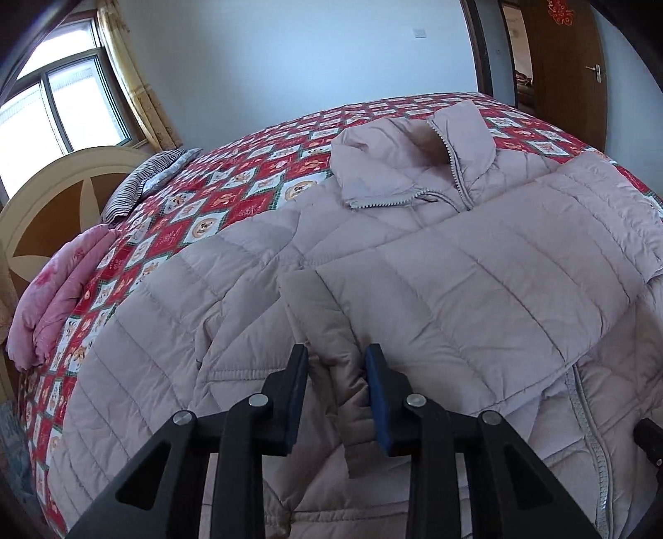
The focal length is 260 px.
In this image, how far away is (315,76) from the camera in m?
1.485

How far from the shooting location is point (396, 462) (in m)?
0.084

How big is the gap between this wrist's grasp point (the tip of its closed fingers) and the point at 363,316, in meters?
0.025

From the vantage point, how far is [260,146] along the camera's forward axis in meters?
0.712

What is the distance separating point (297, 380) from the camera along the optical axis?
0.298 ft

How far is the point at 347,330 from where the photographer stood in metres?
0.133

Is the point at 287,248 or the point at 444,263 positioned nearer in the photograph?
the point at 444,263

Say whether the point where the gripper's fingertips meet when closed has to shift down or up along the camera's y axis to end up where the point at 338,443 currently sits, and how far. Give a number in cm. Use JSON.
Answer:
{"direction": "down", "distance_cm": 3.6}

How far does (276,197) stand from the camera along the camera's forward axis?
37.0cm

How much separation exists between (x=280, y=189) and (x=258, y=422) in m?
0.377

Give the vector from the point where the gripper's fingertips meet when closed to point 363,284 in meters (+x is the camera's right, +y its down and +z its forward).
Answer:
(0.018, -0.035, 0.021)

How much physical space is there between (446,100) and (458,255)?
91.6 cm

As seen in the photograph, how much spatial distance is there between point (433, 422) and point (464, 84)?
7.845 feet

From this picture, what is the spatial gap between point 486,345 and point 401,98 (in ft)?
3.941

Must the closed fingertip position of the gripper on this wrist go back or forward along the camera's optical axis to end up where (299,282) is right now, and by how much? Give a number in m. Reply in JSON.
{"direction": "forward", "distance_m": 0.030}

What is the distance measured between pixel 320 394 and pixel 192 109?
2.515m

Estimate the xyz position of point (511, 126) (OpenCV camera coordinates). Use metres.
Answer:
(0.430, -0.384, 0.413)

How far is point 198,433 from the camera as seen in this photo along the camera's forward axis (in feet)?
0.204

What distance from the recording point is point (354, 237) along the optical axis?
0.207 m

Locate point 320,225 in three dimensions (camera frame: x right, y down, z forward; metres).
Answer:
(-0.013, -0.054, 0.229)

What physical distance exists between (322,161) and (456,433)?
0.459 meters

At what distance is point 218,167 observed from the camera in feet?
2.359

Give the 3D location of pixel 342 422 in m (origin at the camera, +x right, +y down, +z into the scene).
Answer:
(0.004, 0.060, 0.100)

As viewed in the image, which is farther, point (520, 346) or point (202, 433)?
point (520, 346)

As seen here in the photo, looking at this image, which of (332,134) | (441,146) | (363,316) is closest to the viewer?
(363,316)

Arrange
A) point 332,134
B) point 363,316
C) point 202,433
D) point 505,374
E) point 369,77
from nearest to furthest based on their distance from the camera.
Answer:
1. point 202,433
2. point 505,374
3. point 363,316
4. point 332,134
5. point 369,77
